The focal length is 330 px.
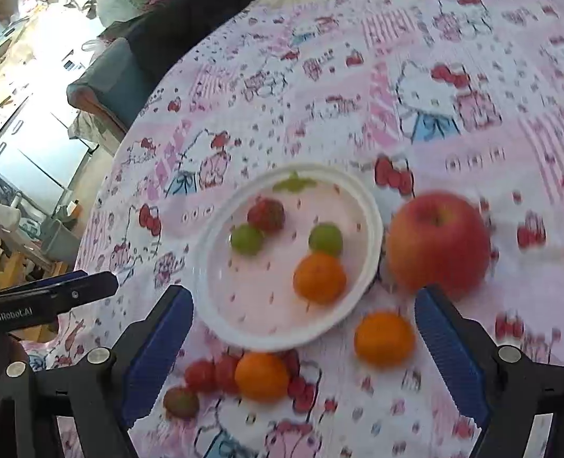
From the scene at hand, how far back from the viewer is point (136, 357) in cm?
7.5

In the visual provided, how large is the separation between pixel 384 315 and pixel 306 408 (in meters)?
0.095

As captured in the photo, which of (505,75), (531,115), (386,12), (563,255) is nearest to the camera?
(563,255)

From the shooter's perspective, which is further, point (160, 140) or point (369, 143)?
point (160, 140)

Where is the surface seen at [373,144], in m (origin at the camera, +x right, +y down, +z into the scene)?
(0.093, -0.085, 0.312)

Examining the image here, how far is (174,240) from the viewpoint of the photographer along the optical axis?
0.413 meters

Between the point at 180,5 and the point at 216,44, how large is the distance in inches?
14.19

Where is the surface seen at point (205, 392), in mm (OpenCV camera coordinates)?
(-72, 151, 269)

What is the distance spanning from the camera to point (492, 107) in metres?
0.262

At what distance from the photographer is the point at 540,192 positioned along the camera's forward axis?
203 mm

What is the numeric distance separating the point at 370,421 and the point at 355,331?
69 mm

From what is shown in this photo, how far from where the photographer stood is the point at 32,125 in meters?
1.950

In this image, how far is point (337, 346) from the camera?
0.814ft

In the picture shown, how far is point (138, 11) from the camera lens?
92.1 centimetres

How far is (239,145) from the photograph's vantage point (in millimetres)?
434

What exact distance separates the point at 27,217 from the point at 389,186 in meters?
2.628

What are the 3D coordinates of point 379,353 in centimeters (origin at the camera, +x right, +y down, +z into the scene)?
(6.5, 8.7, 20.5)

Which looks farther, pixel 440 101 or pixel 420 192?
pixel 440 101

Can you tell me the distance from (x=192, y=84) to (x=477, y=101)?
489 mm

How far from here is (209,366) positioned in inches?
10.87

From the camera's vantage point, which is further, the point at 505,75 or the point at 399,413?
the point at 505,75

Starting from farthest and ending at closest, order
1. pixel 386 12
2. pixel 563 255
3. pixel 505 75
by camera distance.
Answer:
pixel 386 12
pixel 505 75
pixel 563 255

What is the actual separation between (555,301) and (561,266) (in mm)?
29
